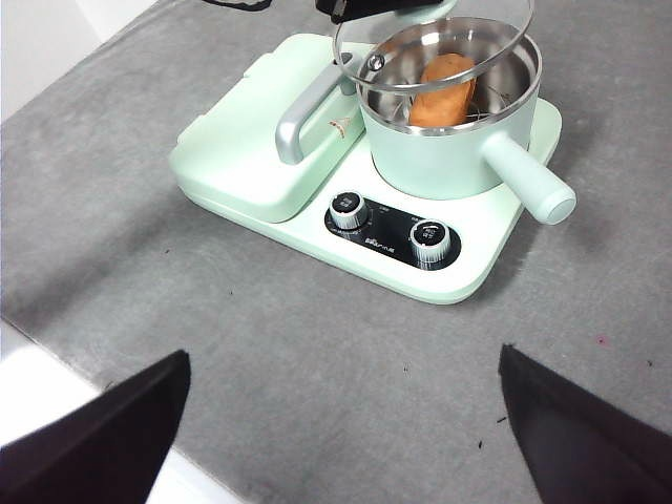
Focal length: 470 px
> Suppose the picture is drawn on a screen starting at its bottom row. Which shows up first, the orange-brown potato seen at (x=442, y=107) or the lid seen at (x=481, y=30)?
the orange-brown potato
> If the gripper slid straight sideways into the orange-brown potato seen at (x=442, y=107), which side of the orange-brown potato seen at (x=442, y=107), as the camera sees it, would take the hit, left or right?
left
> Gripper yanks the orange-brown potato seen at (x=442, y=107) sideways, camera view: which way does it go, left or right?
left
